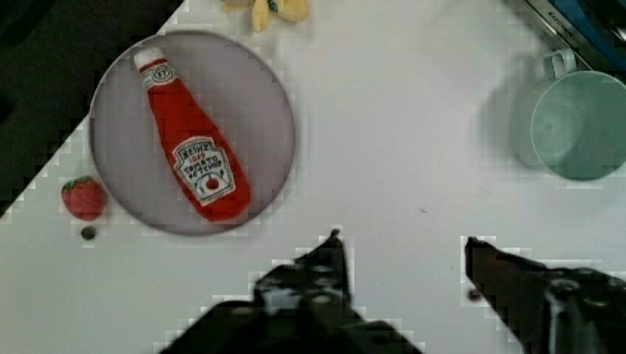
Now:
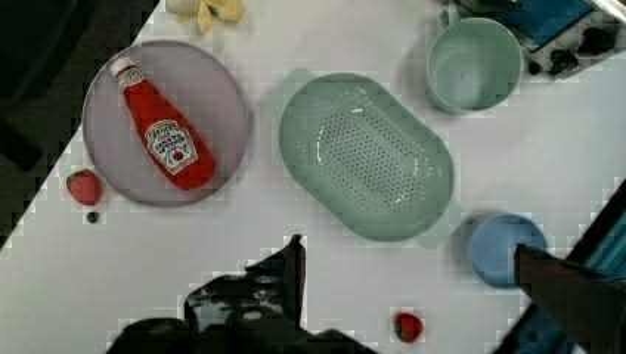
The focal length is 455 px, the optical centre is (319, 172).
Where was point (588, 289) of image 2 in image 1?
on the gripper
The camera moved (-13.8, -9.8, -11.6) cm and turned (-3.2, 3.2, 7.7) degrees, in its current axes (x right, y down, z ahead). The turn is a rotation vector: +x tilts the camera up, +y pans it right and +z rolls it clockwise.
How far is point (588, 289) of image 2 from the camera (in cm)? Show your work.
Match in image 1: it moves with the camera, so can't triangulate
Estimated depth: about 12.7 cm
